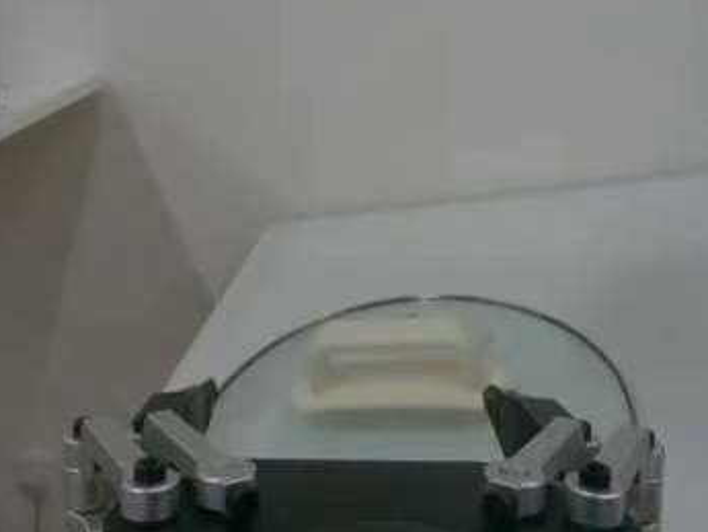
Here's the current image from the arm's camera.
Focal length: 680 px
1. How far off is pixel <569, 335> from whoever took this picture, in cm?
48.3
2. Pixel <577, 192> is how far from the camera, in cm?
69.0
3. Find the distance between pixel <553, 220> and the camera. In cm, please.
64.3
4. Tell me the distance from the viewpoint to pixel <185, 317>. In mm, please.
869
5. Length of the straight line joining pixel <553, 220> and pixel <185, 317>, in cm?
47.6
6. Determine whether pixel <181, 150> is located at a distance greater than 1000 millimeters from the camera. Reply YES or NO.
NO
